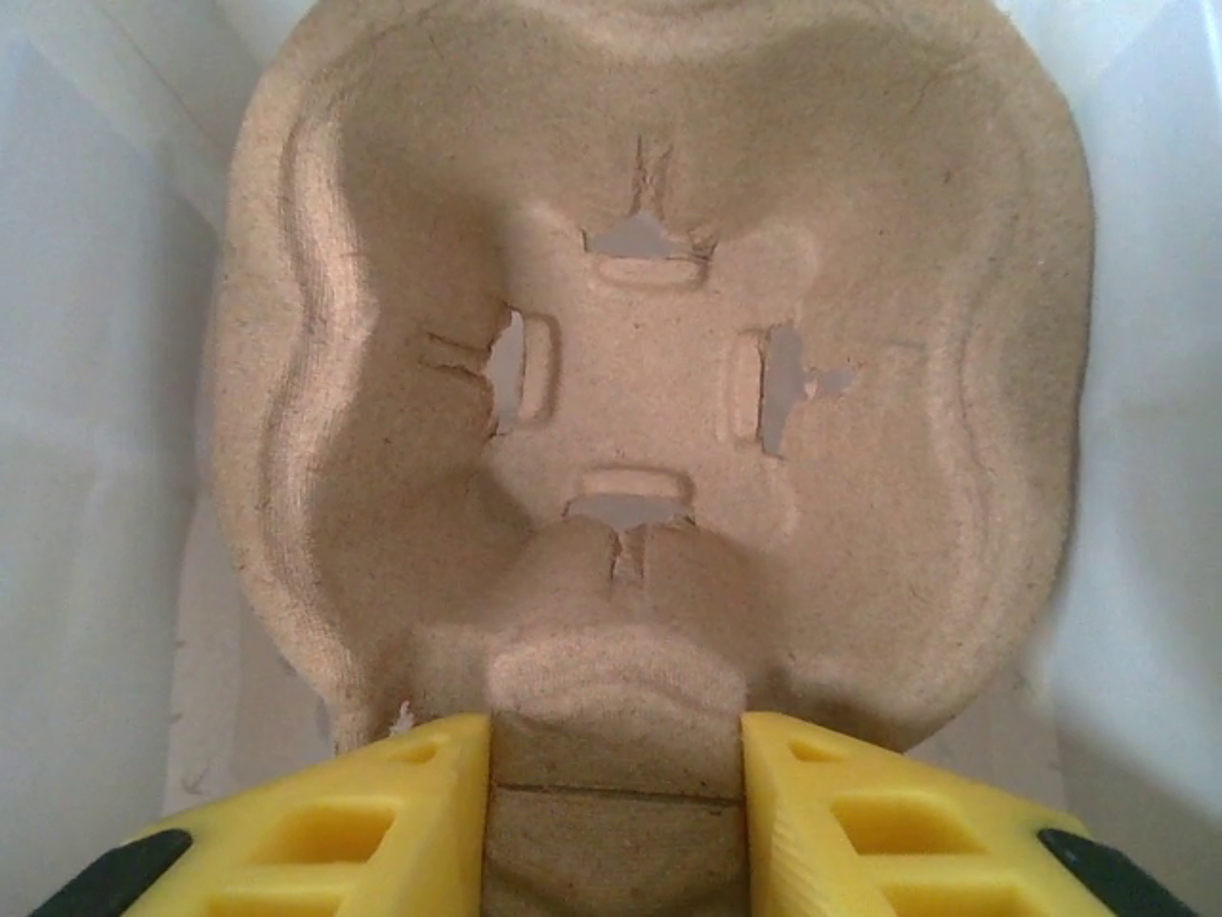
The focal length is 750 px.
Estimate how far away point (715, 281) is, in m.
0.126
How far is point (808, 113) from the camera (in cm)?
10.1
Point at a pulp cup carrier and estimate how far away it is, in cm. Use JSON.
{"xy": [650, 383], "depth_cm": 12.8}
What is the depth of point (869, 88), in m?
0.097
